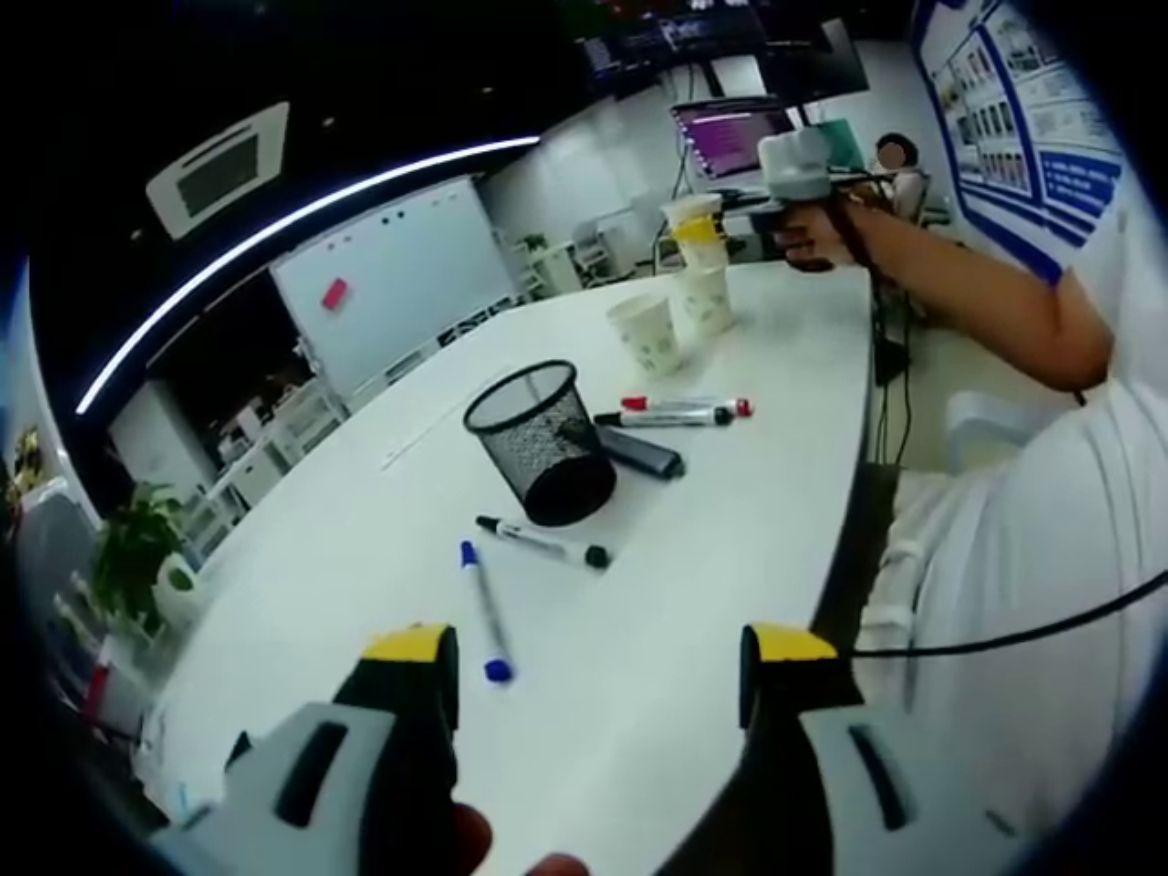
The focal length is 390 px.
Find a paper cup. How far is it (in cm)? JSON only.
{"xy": [643, 320], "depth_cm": 38.2}
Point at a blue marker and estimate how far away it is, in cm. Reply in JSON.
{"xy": [497, 667], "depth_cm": 18.9}
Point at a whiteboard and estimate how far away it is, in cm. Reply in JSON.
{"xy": [420, 263], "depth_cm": 124.8}
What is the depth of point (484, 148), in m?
3.894
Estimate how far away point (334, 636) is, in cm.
26.5
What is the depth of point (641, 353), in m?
0.410
